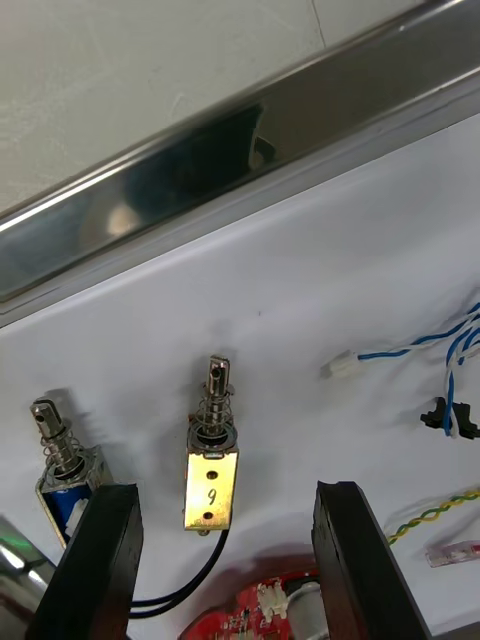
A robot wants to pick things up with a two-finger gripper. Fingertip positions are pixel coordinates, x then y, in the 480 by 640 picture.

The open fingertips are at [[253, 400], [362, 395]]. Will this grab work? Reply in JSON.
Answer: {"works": false, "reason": "misses"}

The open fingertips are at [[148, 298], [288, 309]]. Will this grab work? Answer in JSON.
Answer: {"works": false, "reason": "misses"}

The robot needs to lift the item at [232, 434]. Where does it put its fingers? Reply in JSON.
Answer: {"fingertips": [[144, 437], [272, 433]]}

